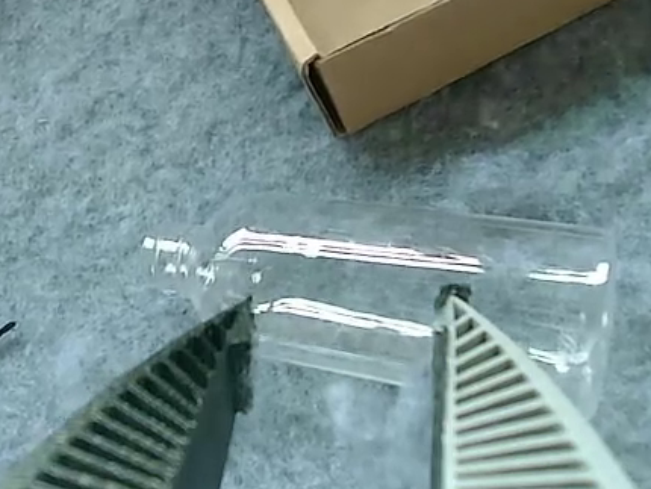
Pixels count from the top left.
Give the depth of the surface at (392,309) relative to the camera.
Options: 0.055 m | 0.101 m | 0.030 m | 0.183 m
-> 0.183 m
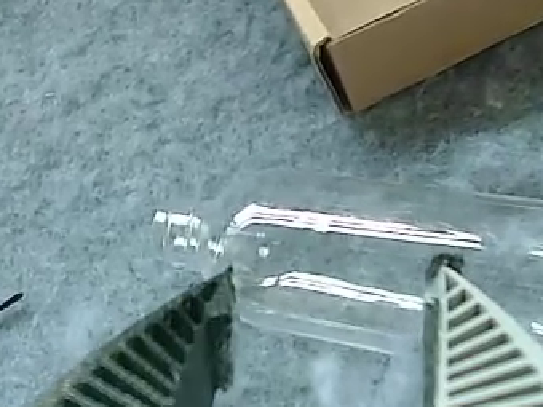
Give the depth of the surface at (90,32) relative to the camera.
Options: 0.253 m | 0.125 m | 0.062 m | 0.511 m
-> 0.253 m
